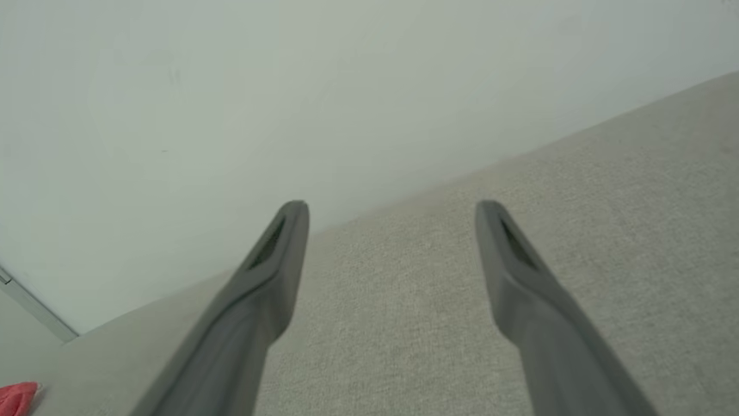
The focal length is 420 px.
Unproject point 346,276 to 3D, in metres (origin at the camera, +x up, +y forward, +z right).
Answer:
(-0.064, 0.399, -0.022)

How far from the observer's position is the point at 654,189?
298 millimetres

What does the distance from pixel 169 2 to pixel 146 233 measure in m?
0.44

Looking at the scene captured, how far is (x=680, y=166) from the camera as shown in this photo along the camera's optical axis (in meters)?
0.30

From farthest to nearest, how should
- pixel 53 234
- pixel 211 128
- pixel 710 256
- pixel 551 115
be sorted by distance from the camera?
1. pixel 53 234
2. pixel 211 128
3. pixel 551 115
4. pixel 710 256

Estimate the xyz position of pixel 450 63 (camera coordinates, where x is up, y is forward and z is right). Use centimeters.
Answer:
(20.6, 58.2, 11.5)

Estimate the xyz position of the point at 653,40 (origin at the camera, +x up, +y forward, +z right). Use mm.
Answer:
(226, 528, 382)

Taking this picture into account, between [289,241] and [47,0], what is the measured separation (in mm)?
762

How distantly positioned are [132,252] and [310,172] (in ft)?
1.43

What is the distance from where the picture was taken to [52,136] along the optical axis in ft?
2.41

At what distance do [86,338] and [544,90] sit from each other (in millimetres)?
768

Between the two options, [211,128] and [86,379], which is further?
[211,128]

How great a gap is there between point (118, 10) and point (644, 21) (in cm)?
73.8

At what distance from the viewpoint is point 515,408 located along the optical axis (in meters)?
0.22

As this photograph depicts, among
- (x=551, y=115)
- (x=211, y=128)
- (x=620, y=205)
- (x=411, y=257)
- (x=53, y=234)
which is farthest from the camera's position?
(x=53, y=234)

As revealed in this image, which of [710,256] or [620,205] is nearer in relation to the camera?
[710,256]

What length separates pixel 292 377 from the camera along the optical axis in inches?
12.67

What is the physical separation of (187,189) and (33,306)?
1.817 ft

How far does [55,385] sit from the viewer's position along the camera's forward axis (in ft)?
1.78

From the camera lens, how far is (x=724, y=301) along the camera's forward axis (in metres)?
0.21

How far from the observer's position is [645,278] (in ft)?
0.80

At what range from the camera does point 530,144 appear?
2.056 ft

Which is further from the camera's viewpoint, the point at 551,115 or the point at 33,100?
the point at 33,100
